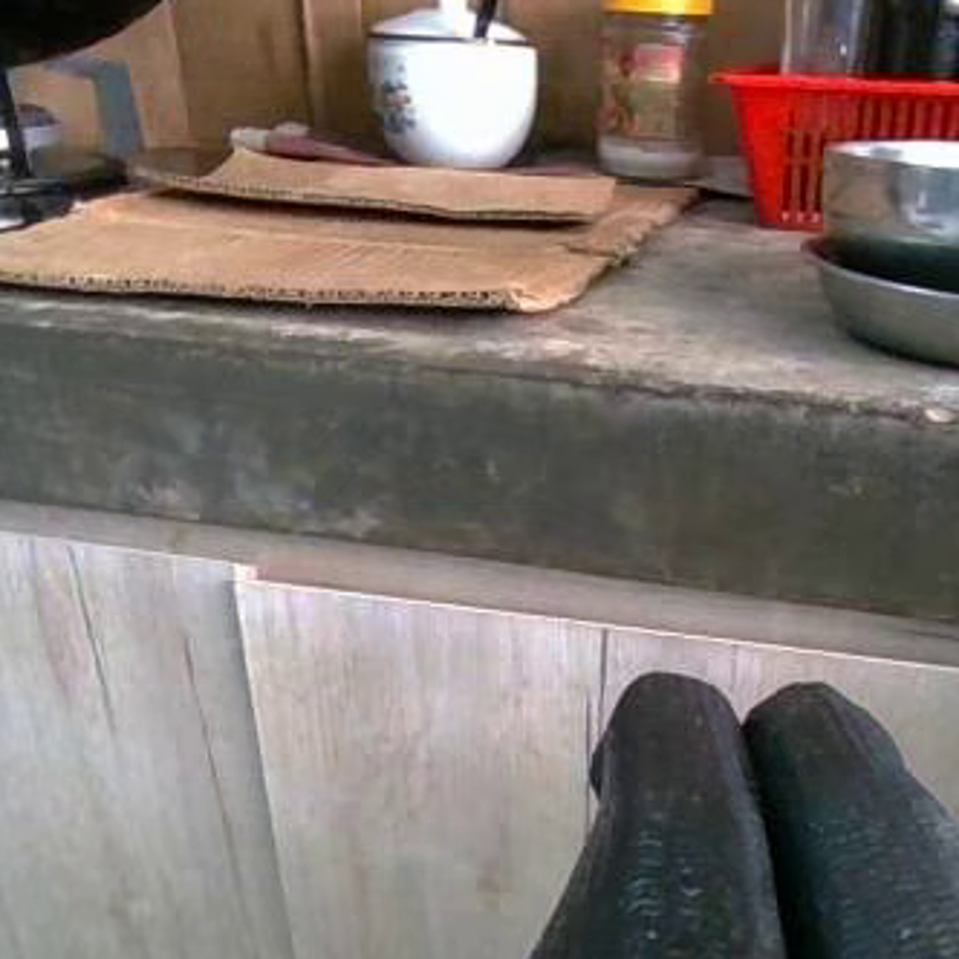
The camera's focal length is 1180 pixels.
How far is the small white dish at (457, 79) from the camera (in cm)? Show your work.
Actual span ≈ 11.2 cm
Endpoints: (371, 79), (535, 79)
Span in pixels = 535 - 371 = 164 px
Distance from the camera = focal length · actual span / span in pixels = 1180 · 11.2 / 164 = 80.6 cm
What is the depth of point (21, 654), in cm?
51.5
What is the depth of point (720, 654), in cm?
42.9
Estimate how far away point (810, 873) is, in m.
0.071
